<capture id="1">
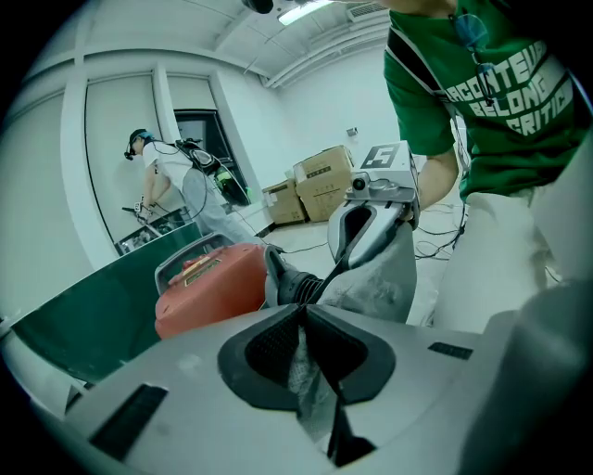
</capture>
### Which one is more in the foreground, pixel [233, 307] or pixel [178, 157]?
pixel [233, 307]

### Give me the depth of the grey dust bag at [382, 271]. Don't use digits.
twelve centimetres

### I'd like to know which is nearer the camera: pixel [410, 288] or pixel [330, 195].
pixel [410, 288]

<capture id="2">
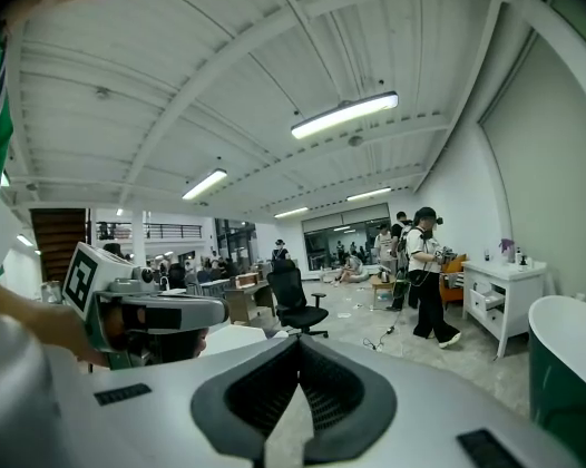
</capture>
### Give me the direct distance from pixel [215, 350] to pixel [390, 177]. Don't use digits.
four hundred sixty-four centimetres

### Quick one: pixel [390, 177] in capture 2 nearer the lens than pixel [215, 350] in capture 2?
no

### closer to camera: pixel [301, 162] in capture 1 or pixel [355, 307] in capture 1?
pixel [355, 307] in capture 1

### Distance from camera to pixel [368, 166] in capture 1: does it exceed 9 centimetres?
yes

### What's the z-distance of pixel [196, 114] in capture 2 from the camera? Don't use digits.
one hundred fifty-eight centimetres

